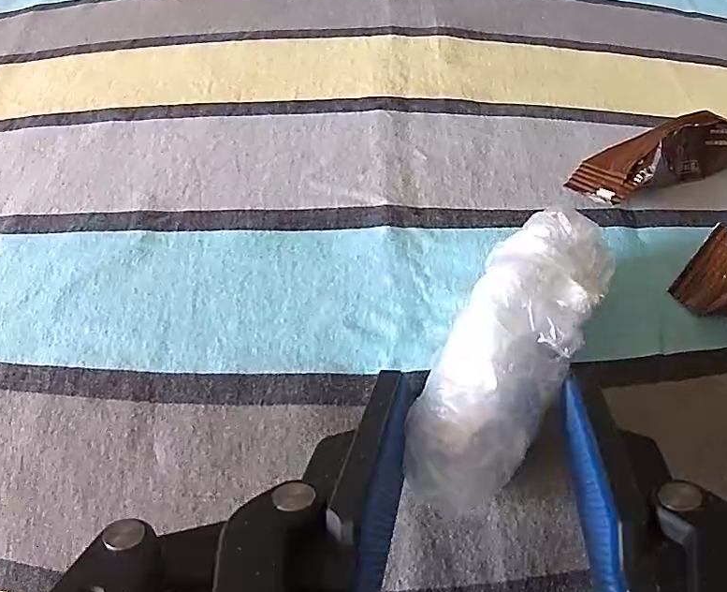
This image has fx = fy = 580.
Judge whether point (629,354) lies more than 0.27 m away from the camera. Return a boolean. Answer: False
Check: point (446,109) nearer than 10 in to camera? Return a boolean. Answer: True
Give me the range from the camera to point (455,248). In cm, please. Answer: 15.5 cm.
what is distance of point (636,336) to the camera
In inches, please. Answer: 5.4 in.
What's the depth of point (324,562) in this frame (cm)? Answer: 7.4 cm.
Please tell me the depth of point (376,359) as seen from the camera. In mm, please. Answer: 136 mm.
